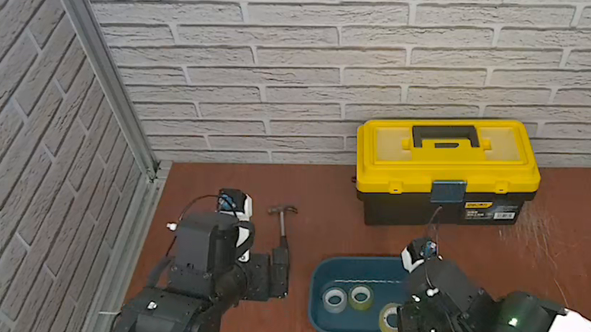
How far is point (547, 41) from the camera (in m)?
1.02
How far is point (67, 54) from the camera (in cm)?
94.1
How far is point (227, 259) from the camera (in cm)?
58.1
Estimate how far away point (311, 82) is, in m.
1.10
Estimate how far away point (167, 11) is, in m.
0.97
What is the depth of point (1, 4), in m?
0.76
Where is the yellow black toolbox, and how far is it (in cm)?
(408, 171), 100.7 cm
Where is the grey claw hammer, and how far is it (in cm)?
(282, 211), 113.8 cm
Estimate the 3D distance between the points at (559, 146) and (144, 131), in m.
0.96
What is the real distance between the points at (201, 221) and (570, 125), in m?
0.91
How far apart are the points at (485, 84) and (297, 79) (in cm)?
39.8
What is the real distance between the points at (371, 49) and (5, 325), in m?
0.78
